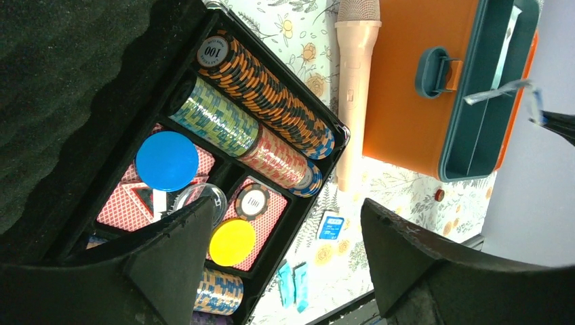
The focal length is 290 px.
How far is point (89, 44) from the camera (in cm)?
14.9
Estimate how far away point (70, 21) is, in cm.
12.7
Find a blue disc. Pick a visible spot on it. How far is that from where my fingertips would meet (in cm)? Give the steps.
Where the fingertips would meet: at (284, 202), depth ≈ 14.9 cm
Blue disc: at (166, 157), depth ≈ 23.7 cm
Forward = object depth − fingertip depth = 23.7 − 14.9 = 8.8 cm
Right of the fingertips ≈ -9.8 cm
Down from the fingertips ≈ -2.5 cm
Total distance = √(forward² + right² + down²) = √(8.8² + (-9.8)² + (-2.5)²) = 13.4 cm
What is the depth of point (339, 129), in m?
0.332
